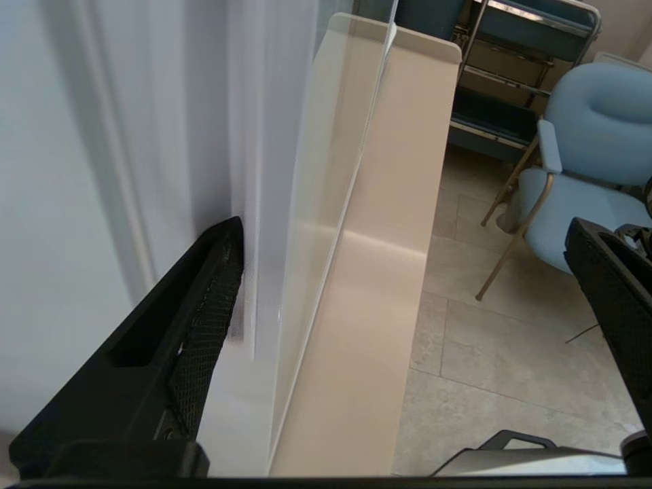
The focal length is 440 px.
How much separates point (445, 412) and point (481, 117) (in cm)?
148.4

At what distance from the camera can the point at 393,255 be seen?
0.474 meters

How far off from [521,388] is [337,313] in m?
1.288

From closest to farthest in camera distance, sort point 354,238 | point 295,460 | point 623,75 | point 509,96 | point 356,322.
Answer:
point 295,460, point 356,322, point 354,238, point 623,75, point 509,96

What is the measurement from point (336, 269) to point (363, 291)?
0.036 metres

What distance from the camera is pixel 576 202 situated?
147.7 cm

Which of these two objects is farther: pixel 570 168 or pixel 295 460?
pixel 570 168

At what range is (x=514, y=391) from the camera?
56.06 inches

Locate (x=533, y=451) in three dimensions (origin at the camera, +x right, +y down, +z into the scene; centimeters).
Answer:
(49.1, 49.0, 99.5)

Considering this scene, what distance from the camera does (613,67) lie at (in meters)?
1.452

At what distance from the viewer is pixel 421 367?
4.675ft

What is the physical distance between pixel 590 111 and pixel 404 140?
1.250m

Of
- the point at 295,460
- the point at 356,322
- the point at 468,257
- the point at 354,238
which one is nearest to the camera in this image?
the point at 295,460

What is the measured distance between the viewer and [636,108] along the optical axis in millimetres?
1444

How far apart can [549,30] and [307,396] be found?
1.809 meters

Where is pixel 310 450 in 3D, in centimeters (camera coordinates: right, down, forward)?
(-1.1, 15.1, 32.5)

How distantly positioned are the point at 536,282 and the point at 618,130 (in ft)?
2.171

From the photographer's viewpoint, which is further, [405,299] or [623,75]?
[623,75]

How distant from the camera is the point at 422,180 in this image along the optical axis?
1.897 ft

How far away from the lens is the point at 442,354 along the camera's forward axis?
1475 mm

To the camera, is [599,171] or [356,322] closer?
[356,322]

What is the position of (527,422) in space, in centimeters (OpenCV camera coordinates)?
(64.8, 57.2, 135.7)

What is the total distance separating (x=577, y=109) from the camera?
151.8 cm
